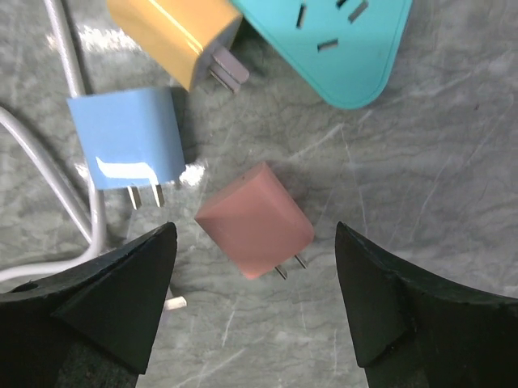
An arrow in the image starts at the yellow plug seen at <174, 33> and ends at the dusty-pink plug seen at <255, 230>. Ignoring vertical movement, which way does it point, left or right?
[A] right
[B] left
A
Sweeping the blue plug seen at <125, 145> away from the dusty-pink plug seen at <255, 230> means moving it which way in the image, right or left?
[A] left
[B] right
A
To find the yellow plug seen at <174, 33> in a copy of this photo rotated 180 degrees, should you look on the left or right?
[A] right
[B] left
A
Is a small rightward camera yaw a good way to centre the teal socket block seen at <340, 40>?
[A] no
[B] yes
B
